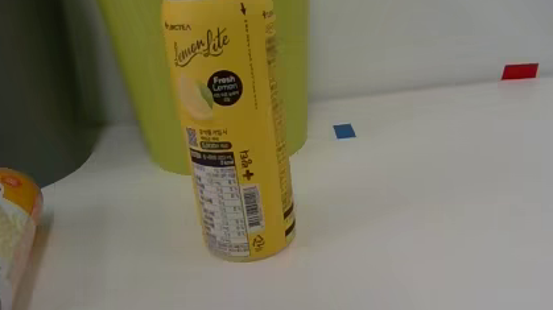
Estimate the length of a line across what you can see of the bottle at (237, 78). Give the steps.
True size ≈ 5.9 cm
Endpoints: (173, 85), (276, 75)
Apparent size = √((276 − 173)² + (85 − 75)²) = 103 px
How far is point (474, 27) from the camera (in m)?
0.597
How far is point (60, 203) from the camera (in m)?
0.435
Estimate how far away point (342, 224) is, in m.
0.373
